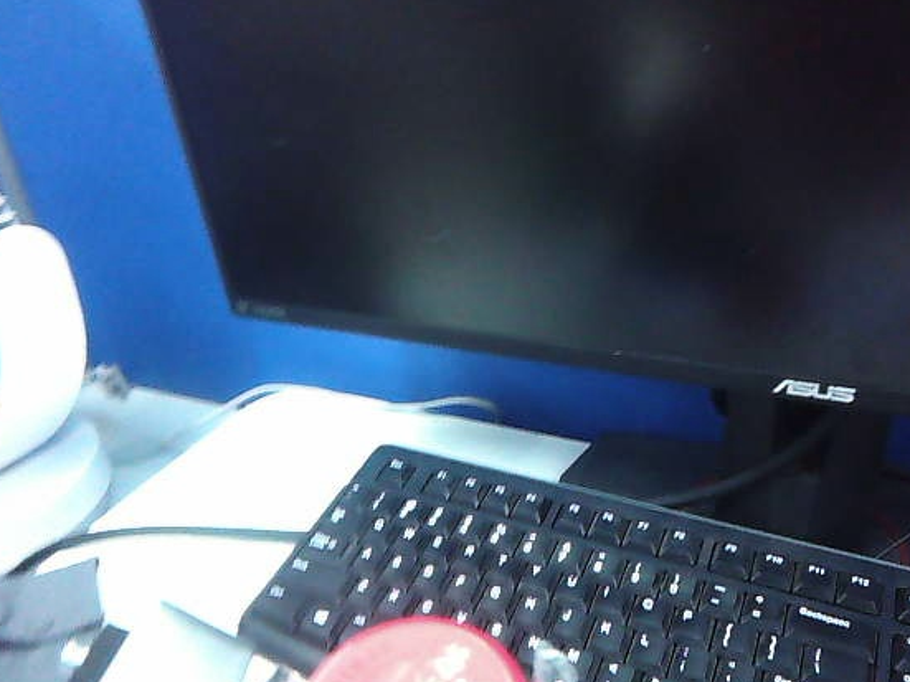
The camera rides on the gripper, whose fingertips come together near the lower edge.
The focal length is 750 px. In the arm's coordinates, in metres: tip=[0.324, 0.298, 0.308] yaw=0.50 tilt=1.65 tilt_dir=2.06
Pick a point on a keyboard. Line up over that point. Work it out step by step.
Keyboard: pixel (744, 656)
Spot straight below the gripper: (416, 678)
Gap right in the image: about 0.099 m
Gap up in the image: about 0.169 m
Image right, in the arm's axes = (cos(yaw), sin(yaw)) = (cos(0.50), sin(0.50)) = (0.878, 0.479)
Image up, in the arm's axes = (-sin(yaw), cos(yaw)) = (-0.479, 0.878)
Move = gap right * image right + gap up * image up = 0.099 * (0.878, 0.479) + 0.169 * (-0.479, 0.878) = (0.006, 0.196) m
Goal = tip + move = (0.324, 0.298) + (0.006, 0.196) = (0.330, 0.494) m
Distance to move = sqrt(0.006^2 + 0.196^2) = 0.196 m
Lined up to begin with (within 0.02 m)? 0.196 >= 0.02, so no
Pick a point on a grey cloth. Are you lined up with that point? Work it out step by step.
Grey cloth: pixel (12, 626)
Spot straight below the gripper: (416, 678)
Gap right in the image: about -0.248 m
Gap up in the image: about 0.206 m
Image right, in the arm's axes = (cos(yaw), sin(yaw)) = (cos(0.50), sin(0.50)) = (0.878, 0.479)
Image up, in the arm's axes = (-sin(yaw), cos(yaw)) = (-0.479, 0.878)
Move = gap right * image right + gap up * image up = -0.248 * (0.878, 0.479) + 0.206 * (-0.479, 0.878) = (-0.316, 0.062) m
Goal = tip + move = (0.324, 0.298) + (-0.316, 0.062) = (0.008, 0.360) m
Distance to move = sqrt((-0.316)^2 + 0.062^2) = 0.322 m
Lined up (within 0.02 m)? 0.322 >= 0.02, so no
